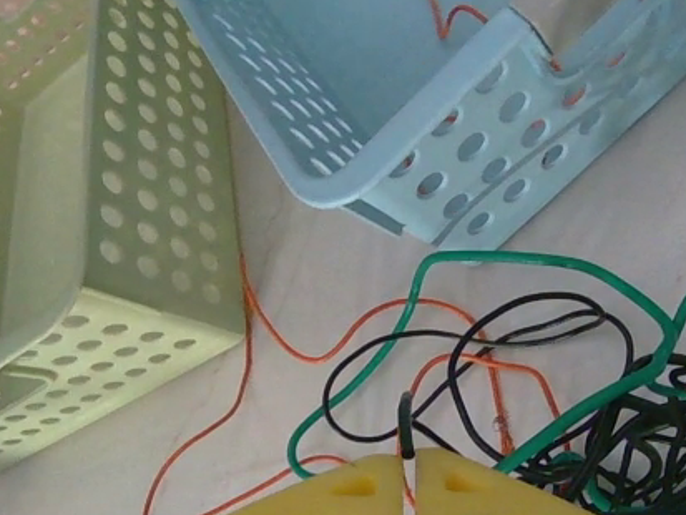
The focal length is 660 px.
### From this vantage point, how far off is pixel (437, 97)? Use millimeters.
About 142 millimetres

### Report the depth value at pixel (52, 399). Use millimeters.
About 261 millimetres

### What's the camera depth reading for pixel (613, 294)? Use millimeters.
About 185 millimetres

### How far apart are pixel (509, 326) and pixel (306, 150) in real space, point to point? Use millimeters.
About 84 millimetres

### Not the pixel distance, the real one: how far is pixel (52, 399) from pixel (437, 97)? Use millimeters.
About 199 millimetres

### depth from camera for pixel (306, 150)
Use millimeters.
About 177 millimetres

### What depth would a depth sensor at the camera report for pixel (203, 459)? Use millimeters.
About 268 millimetres

### what is distance of pixel (685, 107) to the camera
Use millimeters.
About 189 millimetres

